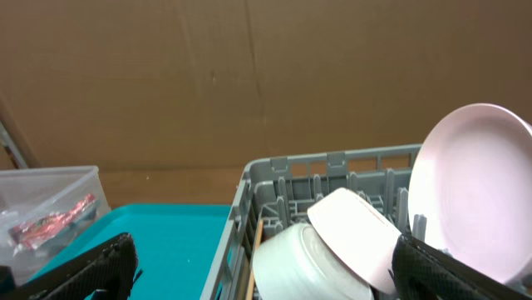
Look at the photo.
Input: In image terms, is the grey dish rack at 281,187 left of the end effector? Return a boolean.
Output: false
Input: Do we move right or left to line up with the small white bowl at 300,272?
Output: right
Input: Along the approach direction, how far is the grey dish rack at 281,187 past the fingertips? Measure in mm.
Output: 326
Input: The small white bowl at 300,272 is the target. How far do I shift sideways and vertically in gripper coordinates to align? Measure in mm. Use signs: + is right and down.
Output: [29, 105]
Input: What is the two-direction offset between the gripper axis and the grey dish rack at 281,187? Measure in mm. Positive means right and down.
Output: [28, 182]
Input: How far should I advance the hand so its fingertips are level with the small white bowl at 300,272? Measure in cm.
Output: 8.1
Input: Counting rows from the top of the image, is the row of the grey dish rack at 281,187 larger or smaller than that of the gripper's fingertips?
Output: smaller
